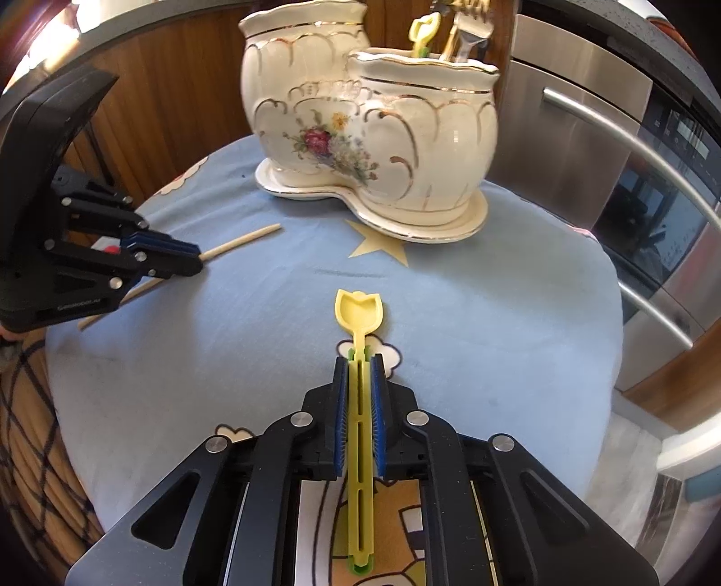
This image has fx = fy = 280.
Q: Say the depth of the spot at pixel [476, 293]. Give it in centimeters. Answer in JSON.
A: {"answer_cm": 15.5}
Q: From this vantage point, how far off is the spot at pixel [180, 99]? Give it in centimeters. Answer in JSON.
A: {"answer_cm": 31.7}
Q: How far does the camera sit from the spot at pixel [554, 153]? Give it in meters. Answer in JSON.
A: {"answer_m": 0.283}
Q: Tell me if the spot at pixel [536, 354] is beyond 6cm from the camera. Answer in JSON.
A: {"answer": true}
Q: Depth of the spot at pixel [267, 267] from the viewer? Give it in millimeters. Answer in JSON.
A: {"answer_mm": 167}
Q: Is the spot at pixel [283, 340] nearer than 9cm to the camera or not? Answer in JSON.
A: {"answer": false}
